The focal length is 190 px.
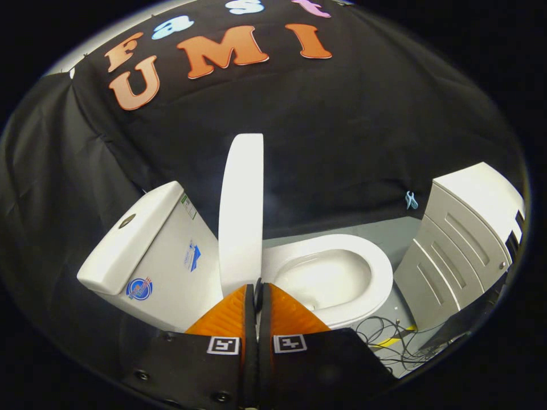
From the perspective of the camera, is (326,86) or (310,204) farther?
(310,204)

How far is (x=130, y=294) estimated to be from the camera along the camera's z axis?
0.613 feet

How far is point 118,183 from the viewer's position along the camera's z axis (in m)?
0.747

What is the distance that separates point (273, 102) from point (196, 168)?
21.87 inches

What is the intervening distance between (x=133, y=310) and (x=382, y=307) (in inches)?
36.50

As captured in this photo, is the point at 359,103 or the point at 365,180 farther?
the point at 365,180

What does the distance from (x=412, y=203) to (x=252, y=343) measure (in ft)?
4.550

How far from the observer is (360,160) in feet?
3.001

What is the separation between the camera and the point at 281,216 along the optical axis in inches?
45.20

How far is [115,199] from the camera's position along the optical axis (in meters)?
0.729

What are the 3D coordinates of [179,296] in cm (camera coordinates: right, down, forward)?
(-18.1, 20.6, 28.8)

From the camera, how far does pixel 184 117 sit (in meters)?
0.734

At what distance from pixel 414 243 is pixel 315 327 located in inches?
27.30

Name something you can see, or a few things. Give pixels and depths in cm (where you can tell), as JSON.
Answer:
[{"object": "seat", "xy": [377, 273], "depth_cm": 40.6}, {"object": "white cabinet", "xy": [462, 239]}, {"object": "white toilet lid", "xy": [241, 211], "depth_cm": 14.2}, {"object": "bowl", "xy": [326, 279]}, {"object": "tank", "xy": [155, 250], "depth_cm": 28.0}]

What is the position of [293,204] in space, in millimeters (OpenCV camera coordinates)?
(115, -6, 1087)

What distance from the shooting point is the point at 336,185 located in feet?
3.314

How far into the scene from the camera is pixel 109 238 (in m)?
0.252

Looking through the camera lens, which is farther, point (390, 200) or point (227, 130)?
point (390, 200)
